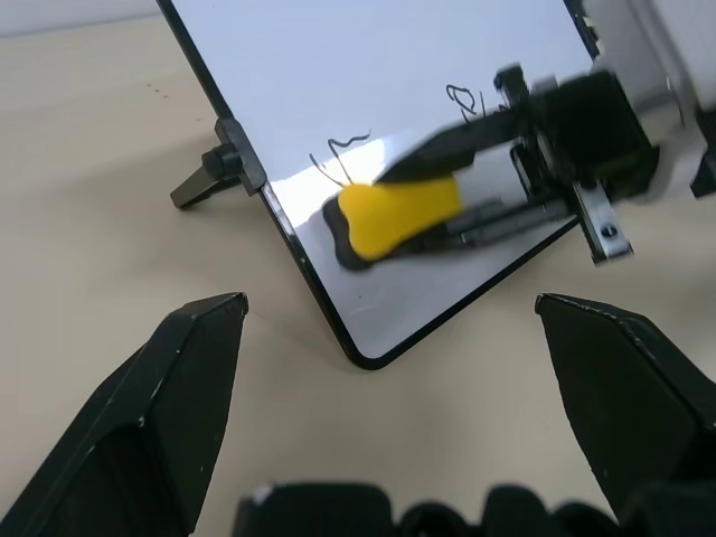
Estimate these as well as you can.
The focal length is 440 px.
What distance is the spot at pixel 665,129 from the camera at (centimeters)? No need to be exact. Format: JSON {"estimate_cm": 15}
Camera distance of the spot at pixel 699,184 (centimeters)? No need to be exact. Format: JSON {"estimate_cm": 17}
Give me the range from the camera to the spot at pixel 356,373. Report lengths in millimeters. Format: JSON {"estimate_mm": 203}
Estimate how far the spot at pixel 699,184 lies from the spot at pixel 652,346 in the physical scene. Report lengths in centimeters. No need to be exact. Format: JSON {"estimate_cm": 14}
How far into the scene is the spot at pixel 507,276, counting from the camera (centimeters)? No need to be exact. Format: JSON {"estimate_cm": 24}
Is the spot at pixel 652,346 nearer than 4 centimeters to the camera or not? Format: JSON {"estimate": false}
